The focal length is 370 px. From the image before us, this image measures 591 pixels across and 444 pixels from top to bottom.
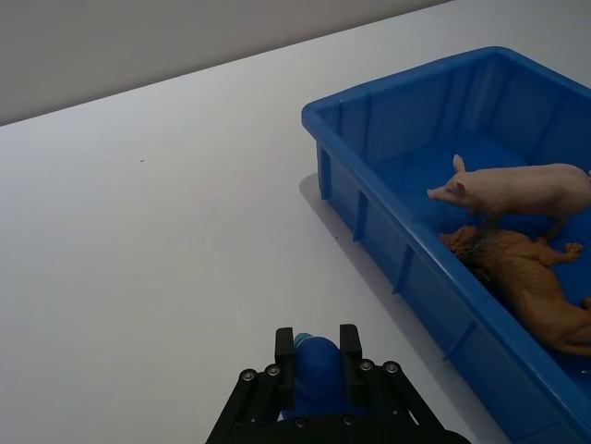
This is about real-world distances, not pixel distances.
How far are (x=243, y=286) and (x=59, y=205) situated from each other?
16.4cm

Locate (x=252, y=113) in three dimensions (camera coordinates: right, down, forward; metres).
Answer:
(-0.043, -0.100, 0.351)

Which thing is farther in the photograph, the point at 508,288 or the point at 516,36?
the point at 516,36

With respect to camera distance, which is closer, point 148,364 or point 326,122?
point 148,364

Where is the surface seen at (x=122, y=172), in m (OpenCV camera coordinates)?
(-0.145, -0.037, 0.300)

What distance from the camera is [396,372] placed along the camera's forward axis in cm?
14.1

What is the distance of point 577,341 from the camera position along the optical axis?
6.75 inches

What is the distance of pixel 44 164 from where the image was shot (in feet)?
1.013

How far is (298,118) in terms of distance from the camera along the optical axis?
1.124 feet

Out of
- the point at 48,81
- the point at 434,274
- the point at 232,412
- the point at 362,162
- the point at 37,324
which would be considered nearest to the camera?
the point at 232,412

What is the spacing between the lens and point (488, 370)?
0.160 meters

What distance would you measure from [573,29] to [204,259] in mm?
513

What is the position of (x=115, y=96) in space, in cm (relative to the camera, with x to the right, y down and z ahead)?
(-19.1, -12.7, 38.1)

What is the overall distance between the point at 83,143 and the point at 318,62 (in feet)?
0.849

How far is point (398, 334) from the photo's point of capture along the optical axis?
0.671ft

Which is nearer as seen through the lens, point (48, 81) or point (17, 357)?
point (17, 357)

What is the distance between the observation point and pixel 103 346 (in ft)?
0.676

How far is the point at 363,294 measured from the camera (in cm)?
22.3

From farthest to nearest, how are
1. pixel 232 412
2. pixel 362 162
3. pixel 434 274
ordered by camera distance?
pixel 362 162, pixel 434 274, pixel 232 412

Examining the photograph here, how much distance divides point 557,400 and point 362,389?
64 millimetres

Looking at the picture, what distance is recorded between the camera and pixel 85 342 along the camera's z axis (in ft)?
0.680

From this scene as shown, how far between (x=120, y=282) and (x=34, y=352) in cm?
5.7

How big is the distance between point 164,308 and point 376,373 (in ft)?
0.446
